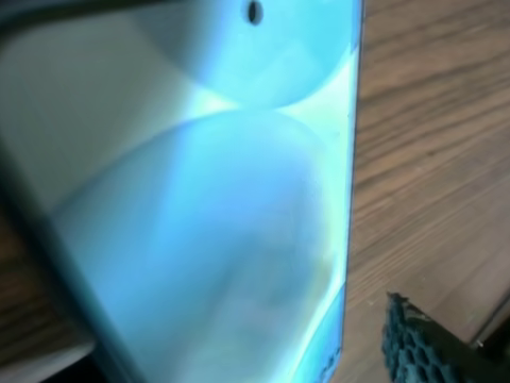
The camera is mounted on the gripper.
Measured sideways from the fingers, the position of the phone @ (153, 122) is 2.6 centimetres left.
